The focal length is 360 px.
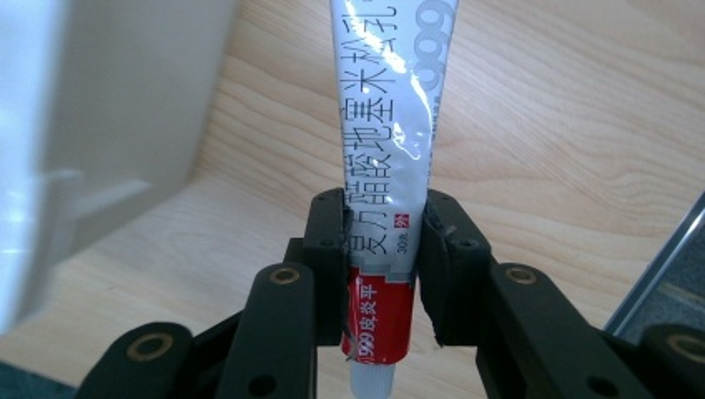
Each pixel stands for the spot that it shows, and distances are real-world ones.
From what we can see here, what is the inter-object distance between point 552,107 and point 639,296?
134mm

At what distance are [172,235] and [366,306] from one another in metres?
0.154

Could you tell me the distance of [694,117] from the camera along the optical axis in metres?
0.203

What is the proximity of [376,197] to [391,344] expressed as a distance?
47 mm

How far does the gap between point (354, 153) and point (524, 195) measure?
159mm

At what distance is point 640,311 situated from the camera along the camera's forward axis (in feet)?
0.754

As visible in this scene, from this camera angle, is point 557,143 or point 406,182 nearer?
point 406,182

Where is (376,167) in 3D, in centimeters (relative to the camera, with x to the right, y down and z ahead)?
(0.6, -0.8, 8.8)

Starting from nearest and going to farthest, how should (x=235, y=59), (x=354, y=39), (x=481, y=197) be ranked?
1. (x=354, y=39)
2. (x=235, y=59)
3. (x=481, y=197)

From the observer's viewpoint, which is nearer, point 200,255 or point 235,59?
point 235,59

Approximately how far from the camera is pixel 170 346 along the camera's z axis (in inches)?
2.23

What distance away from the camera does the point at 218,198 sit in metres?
0.205

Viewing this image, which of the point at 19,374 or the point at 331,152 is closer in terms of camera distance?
the point at 331,152

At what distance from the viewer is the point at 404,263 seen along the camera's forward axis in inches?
3.77

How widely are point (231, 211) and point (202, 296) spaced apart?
5.8cm

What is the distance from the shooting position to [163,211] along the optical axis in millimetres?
206

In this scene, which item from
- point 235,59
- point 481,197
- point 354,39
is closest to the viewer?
point 354,39

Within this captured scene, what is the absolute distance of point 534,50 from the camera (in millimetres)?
192

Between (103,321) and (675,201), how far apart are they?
13.94 inches

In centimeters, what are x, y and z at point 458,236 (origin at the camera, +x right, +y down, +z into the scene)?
(2.4, 0.9, 8.1)

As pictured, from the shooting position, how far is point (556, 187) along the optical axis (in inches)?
8.27

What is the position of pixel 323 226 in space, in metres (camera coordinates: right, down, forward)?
(-0.007, 0.007, 0.085)

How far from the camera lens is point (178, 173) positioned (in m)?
0.193
